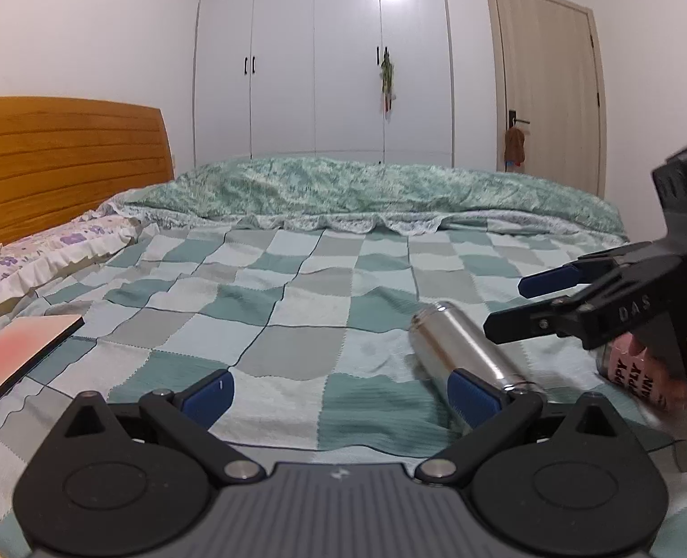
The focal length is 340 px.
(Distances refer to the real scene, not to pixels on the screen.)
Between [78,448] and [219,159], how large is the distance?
235.5 cm

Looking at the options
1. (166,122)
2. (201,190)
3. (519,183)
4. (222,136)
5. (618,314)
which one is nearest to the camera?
(618,314)

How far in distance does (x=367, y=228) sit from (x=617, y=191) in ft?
7.104

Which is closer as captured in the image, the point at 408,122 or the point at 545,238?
the point at 545,238

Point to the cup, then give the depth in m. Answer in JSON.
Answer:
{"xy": [469, 348], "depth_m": 0.240}

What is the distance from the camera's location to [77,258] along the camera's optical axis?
601mm

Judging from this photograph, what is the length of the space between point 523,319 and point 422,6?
7.715ft

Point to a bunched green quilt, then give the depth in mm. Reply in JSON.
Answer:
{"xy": [366, 191], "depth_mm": 989}

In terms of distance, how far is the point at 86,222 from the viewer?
0.755m

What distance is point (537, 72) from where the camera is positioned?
1.677 meters

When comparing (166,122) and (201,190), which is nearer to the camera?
(201,190)

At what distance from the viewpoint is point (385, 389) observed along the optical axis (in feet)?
0.849

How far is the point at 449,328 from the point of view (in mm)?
270

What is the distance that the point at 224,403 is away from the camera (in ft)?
0.412

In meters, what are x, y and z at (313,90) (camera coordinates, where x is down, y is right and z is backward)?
(-1.198, -0.191, -1.890)

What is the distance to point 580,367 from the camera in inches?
10.93

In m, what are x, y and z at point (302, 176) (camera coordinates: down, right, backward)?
(-0.334, -0.133, -1.056)

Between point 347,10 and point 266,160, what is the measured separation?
58.03 inches

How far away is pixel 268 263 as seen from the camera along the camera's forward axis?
2.078 ft
